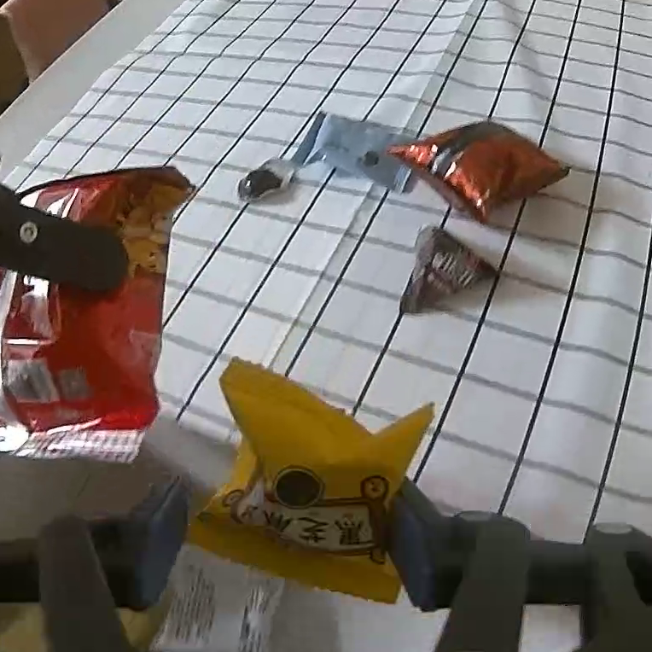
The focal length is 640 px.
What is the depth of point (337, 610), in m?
0.285
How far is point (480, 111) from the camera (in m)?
0.466
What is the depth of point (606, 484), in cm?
29.0
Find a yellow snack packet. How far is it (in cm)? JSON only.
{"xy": [305, 500], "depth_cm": 13.0}
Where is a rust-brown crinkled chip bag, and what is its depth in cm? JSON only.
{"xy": [480, 165], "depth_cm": 36.7}
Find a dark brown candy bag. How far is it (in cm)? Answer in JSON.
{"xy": [448, 265], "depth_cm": 35.4}
